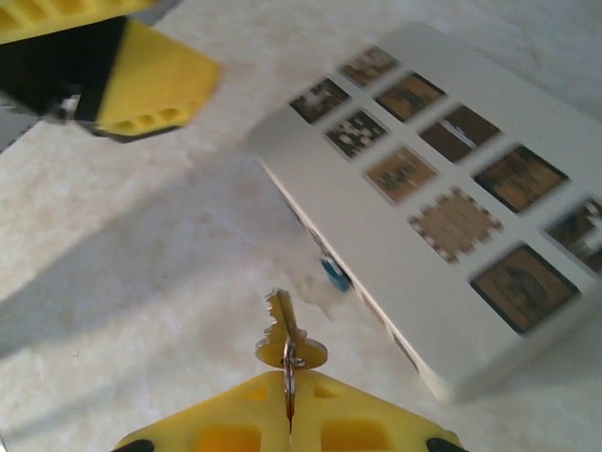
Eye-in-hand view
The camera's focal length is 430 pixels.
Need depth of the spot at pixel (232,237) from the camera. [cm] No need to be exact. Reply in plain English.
The range from the camera to the spot at pixel (232,237) is 40 cm.
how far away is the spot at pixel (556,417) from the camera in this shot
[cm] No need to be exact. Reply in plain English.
Measured from the camera, the spot at pixel (556,417) is 26 cm away.
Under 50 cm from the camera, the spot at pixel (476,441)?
Yes.
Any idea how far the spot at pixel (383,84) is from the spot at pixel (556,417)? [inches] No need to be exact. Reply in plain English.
The Euclidean distance from the spot at pixel (383,84) to the spot at pixel (556,417) measures 10 in.
